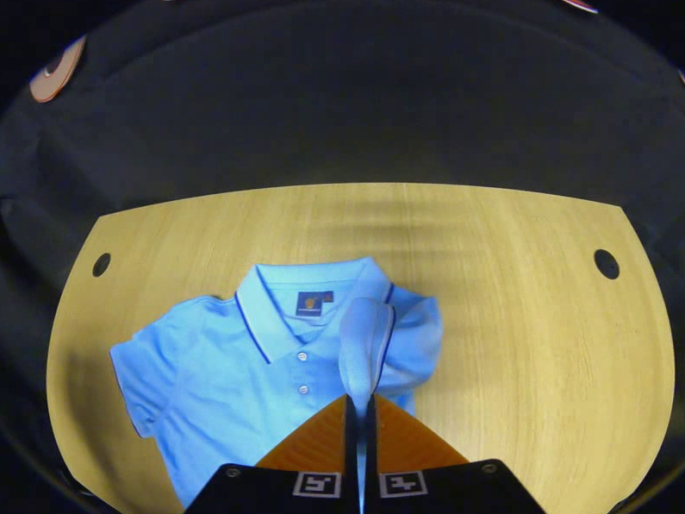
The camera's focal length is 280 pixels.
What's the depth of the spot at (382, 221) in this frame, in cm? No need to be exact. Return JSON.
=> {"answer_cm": 36}
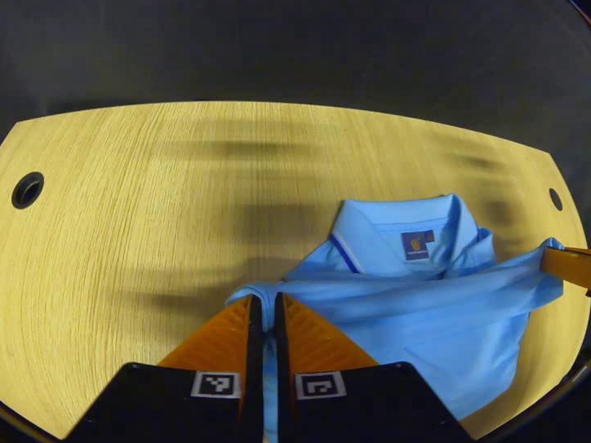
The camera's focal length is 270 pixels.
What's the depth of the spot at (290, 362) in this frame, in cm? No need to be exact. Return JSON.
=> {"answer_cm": 9}
